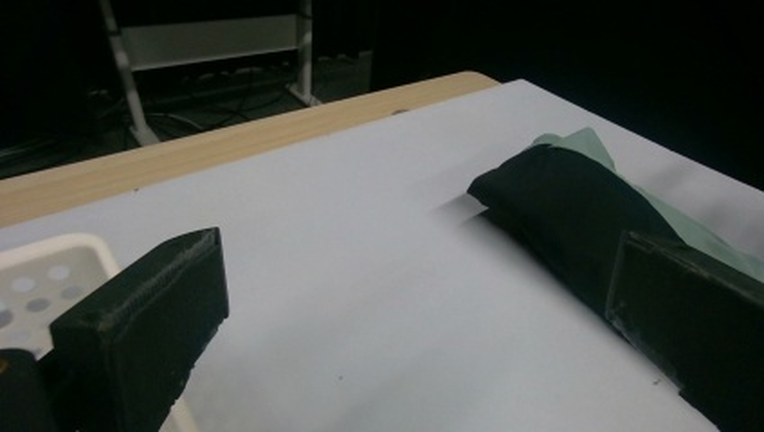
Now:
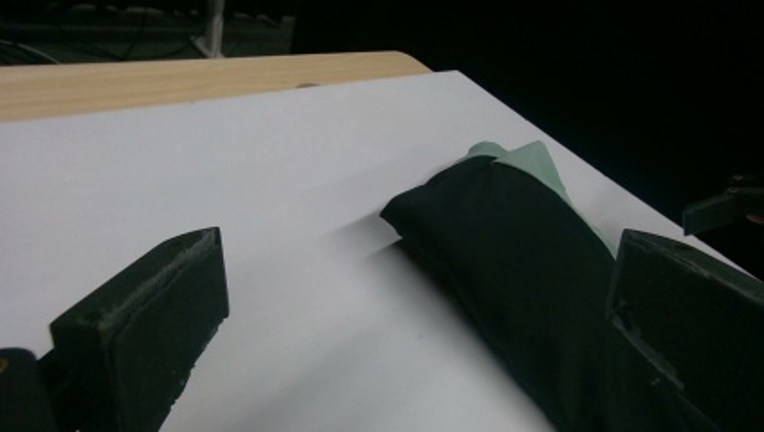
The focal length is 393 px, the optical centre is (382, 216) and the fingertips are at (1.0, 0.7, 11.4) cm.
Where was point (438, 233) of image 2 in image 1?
[510, 198]
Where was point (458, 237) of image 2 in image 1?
[525, 199]
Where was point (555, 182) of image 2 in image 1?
[606, 157]
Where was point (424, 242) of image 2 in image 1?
[502, 206]
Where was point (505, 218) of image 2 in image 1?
[560, 185]
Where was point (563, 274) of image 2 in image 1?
[610, 220]
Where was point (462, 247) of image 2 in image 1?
[528, 206]
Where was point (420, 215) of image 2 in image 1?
[497, 188]
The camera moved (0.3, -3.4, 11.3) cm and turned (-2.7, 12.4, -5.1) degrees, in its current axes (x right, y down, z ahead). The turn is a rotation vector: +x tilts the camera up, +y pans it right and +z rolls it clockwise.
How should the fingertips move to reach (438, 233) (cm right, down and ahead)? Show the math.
Same point in image 1: (510, 198)
Lens distortion: small
Corrected for the turn = (510, 198) rotated by (2.7, -12.4, 5.1) degrees = (423, 188)
Parallax in y = 188 − 233 = -45 px
Pixels from centre = 188 − 216 = -28 px
Depth = (focal length × move down − pixels from centre × move ahead) ÷ parallax = (393 × (-3.4) − (-28) × 11.3) ÷ (-45) = (-1336.2 − (-316.4)) ÷ (-45) = -1019.8 ÷ (-45) = 22.7 cm
Right of the camera = (x − centre x) × depth ÷ focal length = (438 − 382) × 22.7 ÷ 393 = 3.2 cm
Down from the camera = (y − centre y) × depth ÷ focal length = (233 − 216) × 22.7 ÷ 393 = 1.0 cm
Offset = (right, down, depth) − fingertips = (3.2, 1.0, 22.7) − (1.0, 0.7, 11.4) = (2.2, 0.3, 11.3) cm
Between the fingers? no
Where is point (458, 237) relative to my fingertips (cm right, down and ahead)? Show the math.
Same point in image 1: (525, 199)
Lens distortion: small
Corrected for the turn = (525, 199) rotated by (2.7, -12.4, 5.1) degrees = (436, 190)
Parallax in y = 190 − 237 = -47 px
Pixels from centre = 190 − 216 = -26 px
Depth = (focal length × move down − pixels from centre × move ahead) ÷ parallax = (393 × (-3.4) − (-26) × 11.3) ÷ (-47) = (-1336.2 − (-293.8)) ÷ (-47) = -1042.4 ÷ (-47) = 22.2 cm
Right of the camera = (x − centre x) × depth ÷ focal length = (458 − 382) × 22.2 ÷ 393 = 4.3 cm
Down from the camera = (y − centre y) × depth ÷ focal length = (237 − 216) × 22.2 ÷ 393 = 1.2 cm
Offset = (right, down, depth) − fingertips = (4.3, 1.2, 22.2) − (1.0, 0.7, 11.4) = (3.3, 0.5, 10.8) cm
Between the fingers? no
